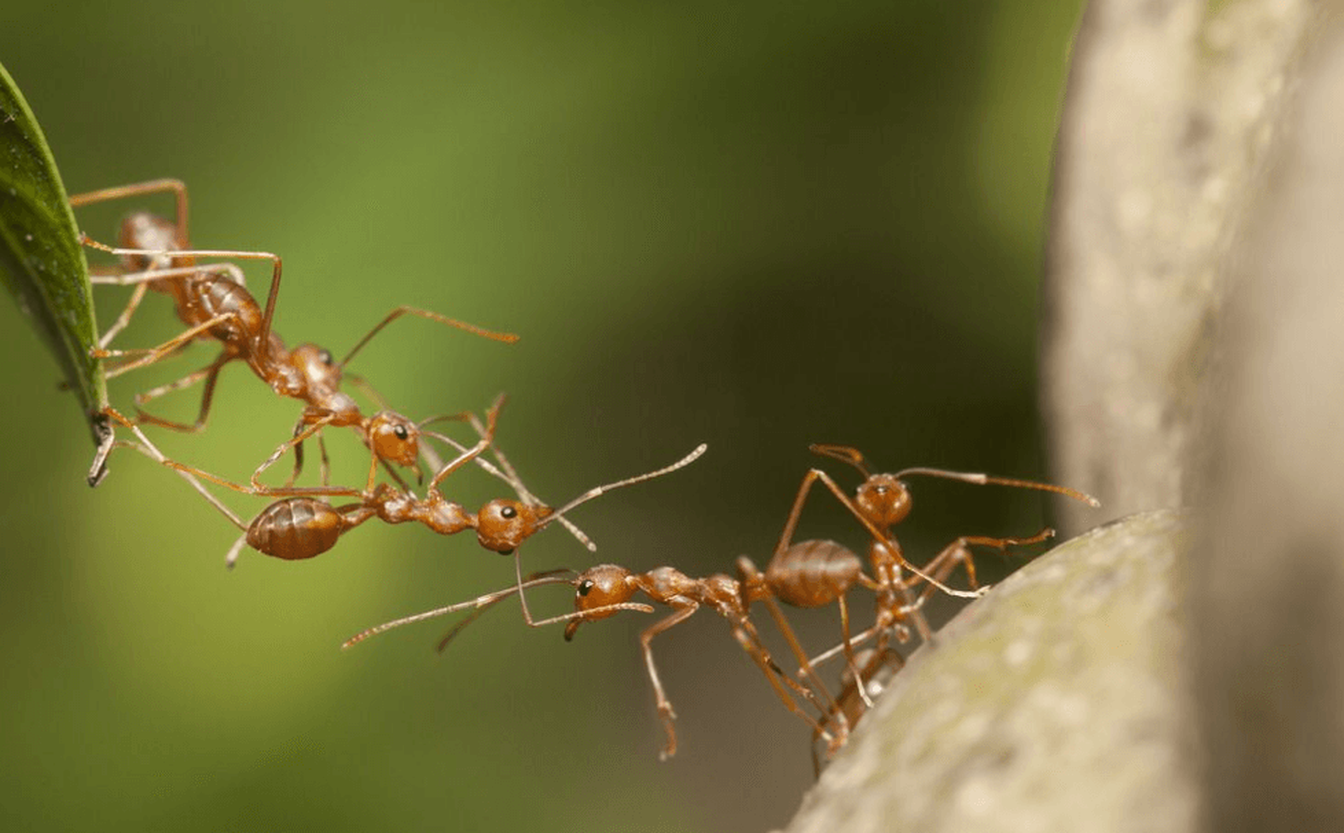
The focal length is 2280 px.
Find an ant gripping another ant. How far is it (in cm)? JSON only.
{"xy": [390, 503], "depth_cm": 6.7}
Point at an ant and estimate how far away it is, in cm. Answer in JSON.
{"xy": [682, 604], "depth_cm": 6.5}
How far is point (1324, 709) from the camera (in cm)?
3.9
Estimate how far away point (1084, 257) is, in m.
0.054
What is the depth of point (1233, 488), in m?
0.040
